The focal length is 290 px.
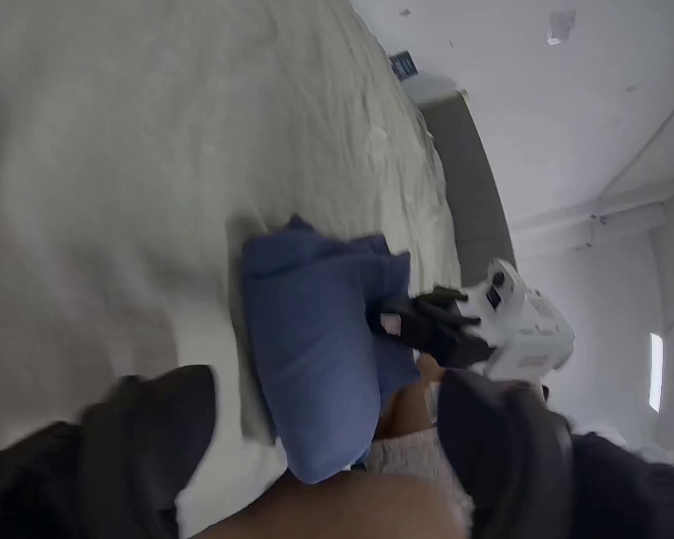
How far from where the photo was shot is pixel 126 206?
0.093 meters

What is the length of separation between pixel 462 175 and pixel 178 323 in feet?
4.563

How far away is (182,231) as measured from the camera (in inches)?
4.61

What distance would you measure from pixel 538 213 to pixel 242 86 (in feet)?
15.960

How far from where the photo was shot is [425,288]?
2.139ft

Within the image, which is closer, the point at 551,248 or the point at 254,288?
the point at 254,288

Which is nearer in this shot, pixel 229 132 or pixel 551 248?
pixel 229 132

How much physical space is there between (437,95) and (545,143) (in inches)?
53.63

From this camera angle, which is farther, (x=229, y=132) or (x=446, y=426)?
(x=229, y=132)

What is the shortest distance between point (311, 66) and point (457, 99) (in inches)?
55.20

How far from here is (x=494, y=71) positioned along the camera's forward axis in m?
1.183

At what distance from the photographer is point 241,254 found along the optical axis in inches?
5.87

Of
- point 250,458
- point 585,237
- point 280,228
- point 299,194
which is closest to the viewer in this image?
point 250,458

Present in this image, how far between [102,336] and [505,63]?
71.19 inches

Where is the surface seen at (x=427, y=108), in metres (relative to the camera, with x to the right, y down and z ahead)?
(0.492, -0.854, 1.351)

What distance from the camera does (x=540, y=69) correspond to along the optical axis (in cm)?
112.0

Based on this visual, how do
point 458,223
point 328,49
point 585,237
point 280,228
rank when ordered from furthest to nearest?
point 585,237 → point 458,223 → point 328,49 → point 280,228

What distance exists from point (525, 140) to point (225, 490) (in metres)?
2.657

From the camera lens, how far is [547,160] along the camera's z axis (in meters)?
2.244

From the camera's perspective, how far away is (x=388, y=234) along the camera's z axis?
421 mm

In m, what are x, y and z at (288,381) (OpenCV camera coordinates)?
(-0.023, 0.056, 0.136)

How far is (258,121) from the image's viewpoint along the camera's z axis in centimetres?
17.5

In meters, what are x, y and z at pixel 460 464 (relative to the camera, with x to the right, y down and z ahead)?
(0.041, 0.066, 0.078)
